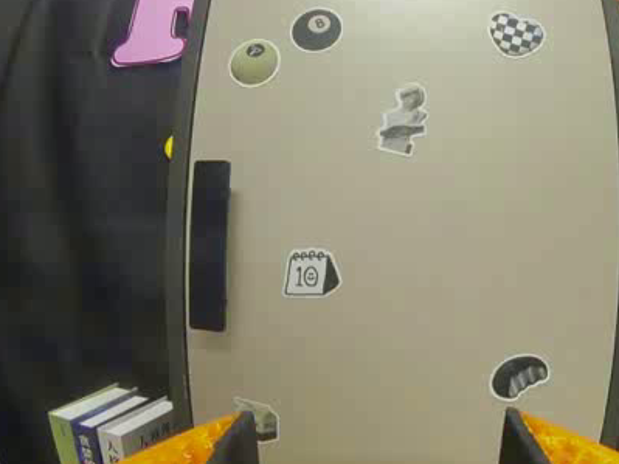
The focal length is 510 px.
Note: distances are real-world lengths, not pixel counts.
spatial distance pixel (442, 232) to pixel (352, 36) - 0.19 meters
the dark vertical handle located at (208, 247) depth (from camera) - 0.38 meters
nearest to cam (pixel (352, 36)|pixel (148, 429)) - pixel (352, 36)
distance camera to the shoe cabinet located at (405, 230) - 0.37 meters
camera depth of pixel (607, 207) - 0.33 meters
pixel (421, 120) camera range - 0.37 meters
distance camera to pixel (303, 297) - 0.39 meters
